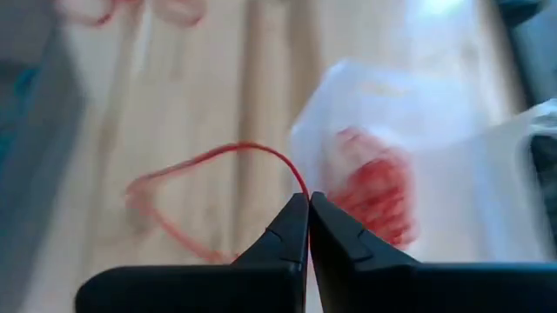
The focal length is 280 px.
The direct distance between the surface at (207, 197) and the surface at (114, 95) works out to 4.1 in.
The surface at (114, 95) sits 8.3 in from the camera.
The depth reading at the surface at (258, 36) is 10.7 in.
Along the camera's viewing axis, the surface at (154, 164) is 8.2 in out.
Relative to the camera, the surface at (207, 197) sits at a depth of 8.4 in.
